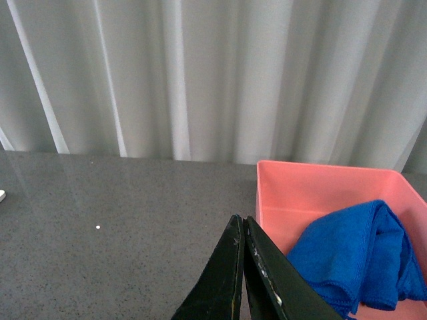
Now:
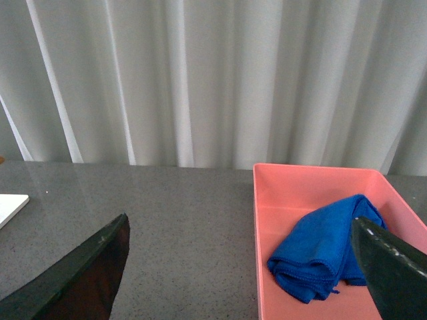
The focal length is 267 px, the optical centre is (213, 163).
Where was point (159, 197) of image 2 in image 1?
[151, 194]
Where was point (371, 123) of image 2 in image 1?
[388, 115]
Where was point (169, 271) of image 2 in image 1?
[160, 284]
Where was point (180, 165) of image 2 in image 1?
[175, 158]
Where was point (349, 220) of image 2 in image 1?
[368, 232]
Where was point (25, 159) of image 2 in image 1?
[5, 149]
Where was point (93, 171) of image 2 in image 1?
[80, 163]
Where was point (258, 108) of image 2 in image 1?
[263, 97]
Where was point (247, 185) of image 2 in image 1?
[249, 182]
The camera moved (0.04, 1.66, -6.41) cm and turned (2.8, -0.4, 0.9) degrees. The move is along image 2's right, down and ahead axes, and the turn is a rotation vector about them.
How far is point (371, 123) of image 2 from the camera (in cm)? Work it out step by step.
In image 1: (388, 115)
Lens distortion: small
Corrected for the turn = (388, 115) rotated by (-2.8, 0.4, -0.9) degrees = (389, 125)
Disparity in x = 389 - 371 = 18 px
Pixels from centre = 389 - 213 = 176 px
Depth = (focal length × move right - pixels from centre × move ahead) / disparity = (267 × 0.04 - 176 × (-6.41)) / 18 = (10.68 - (-1128.16)) / 18 = 1138.84 / 18 = 63.3 cm
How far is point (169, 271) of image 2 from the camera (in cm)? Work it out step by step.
In image 1: (160, 284)
Lens distortion: small
Corrected for the turn = (160, 284) rotated by (-2.8, 0.4, -0.9) degrees = (163, 301)
Disparity in y = 301 - 271 = 30 px
Pixels from centre = 301 - 163 = 138 px
Depth = (focal length × move down - pixels from centre × move ahead) / disparity = (267 × 1.66 - 138 × (-6.41)) / 30 = (443.22 - (-884.58)) / 30 = 1327.8 / 30 = 44.3 cm
